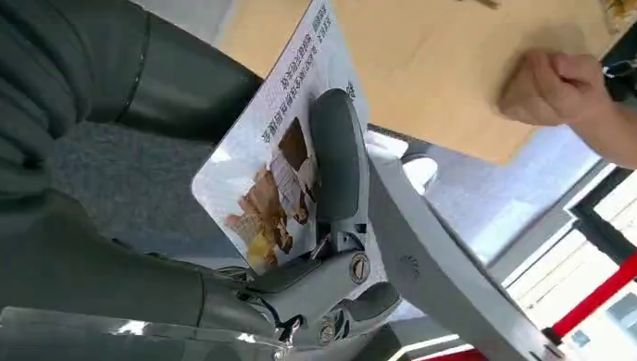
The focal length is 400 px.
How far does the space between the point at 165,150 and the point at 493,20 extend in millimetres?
963

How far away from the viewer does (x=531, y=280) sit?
311.9 centimetres

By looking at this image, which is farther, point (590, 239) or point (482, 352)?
point (590, 239)

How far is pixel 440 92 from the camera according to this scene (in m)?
0.414

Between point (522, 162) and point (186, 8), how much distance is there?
2293mm

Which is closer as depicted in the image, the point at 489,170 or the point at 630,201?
the point at 489,170

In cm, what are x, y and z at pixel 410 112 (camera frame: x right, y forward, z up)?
(9.6, 41.4, 7.0)

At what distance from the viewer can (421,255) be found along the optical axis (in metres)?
1.220

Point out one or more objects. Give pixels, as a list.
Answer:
- card (275, 174)

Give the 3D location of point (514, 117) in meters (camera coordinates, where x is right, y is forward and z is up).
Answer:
(0.233, 0.470, 0.075)

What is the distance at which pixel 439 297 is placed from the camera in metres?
1.148

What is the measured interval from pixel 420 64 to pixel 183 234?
1187 mm

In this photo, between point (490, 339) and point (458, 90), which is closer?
point (458, 90)

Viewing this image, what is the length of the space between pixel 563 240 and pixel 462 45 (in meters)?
3.158

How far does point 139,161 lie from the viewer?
3.641ft

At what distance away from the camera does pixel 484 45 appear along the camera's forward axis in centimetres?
39.7

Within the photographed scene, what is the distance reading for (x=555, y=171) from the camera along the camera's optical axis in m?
2.449

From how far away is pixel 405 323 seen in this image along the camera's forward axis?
278.2 cm
